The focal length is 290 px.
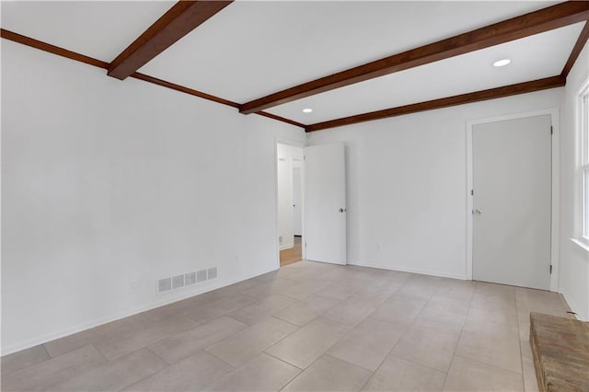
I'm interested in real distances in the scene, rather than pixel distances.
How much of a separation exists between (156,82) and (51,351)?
2.66 meters

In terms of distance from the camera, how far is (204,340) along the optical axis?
243 cm

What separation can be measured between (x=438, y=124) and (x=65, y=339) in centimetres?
491

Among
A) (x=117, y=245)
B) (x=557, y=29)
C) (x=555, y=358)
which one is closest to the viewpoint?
(x=555, y=358)

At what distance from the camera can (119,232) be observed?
286 centimetres

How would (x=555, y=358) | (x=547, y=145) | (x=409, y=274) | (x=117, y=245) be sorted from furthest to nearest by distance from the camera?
(x=409, y=274) > (x=547, y=145) > (x=117, y=245) > (x=555, y=358)

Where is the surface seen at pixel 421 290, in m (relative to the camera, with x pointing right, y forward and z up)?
(1.60, 3.59, -1.18)

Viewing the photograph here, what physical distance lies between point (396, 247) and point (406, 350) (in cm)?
244

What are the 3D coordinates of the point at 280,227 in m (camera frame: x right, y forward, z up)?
(-0.32, 6.50, -0.72)

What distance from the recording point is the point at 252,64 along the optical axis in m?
2.82

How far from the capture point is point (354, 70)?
9.55ft

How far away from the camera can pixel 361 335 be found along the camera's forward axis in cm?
248

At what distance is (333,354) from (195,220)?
7.34 ft

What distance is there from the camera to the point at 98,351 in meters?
2.26

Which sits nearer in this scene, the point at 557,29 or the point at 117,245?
the point at 557,29

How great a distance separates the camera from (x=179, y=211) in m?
3.37

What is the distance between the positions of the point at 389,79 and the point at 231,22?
1915mm

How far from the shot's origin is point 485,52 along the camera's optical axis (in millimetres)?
2646

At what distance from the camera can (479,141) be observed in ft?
12.6

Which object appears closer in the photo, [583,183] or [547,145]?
[583,183]

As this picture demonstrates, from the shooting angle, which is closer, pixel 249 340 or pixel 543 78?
pixel 249 340

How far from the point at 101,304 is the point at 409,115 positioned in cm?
453

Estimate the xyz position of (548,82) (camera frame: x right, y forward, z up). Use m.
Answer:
(2.92, 3.29, 1.31)
